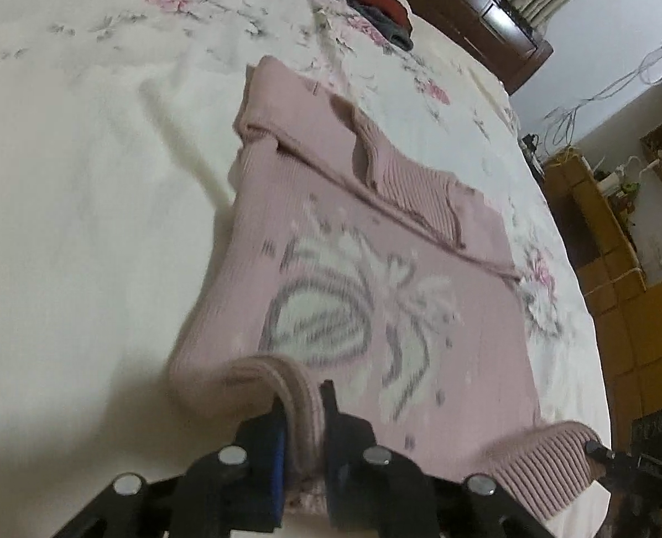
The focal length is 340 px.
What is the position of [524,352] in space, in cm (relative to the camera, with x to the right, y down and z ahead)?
(27.6, 10.8, 41.5)

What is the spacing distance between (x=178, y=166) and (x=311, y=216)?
11.7 centimetres

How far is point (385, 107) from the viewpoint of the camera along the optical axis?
592mm

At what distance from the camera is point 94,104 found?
20.8 cm

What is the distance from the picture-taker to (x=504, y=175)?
0.801m

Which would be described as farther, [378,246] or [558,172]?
[558,172]

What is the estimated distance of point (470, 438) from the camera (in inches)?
10.79

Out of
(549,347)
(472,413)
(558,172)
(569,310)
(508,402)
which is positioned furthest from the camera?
(558,172)

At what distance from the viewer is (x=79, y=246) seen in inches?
6.26

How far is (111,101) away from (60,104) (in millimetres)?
46

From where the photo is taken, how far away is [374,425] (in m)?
0.221

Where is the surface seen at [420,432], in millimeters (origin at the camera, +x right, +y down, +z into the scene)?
(74, 128, 244)

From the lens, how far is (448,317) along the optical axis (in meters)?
0.349

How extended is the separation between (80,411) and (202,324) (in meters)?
0.084

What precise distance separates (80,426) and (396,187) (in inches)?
15.57

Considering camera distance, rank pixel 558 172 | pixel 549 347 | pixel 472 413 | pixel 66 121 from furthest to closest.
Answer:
1. pixel 558 172
2. pixel 549 347
3. pixel 472 413
4. pixel 66 121

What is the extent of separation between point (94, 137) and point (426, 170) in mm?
450

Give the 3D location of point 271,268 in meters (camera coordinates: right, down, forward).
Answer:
(-0.040, -0.001, 0.227)

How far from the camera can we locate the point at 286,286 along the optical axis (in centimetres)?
23.0

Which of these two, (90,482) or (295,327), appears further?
(295,327)

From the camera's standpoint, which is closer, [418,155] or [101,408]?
[101,408]

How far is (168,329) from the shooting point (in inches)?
6.80

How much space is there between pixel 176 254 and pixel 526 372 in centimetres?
44.0
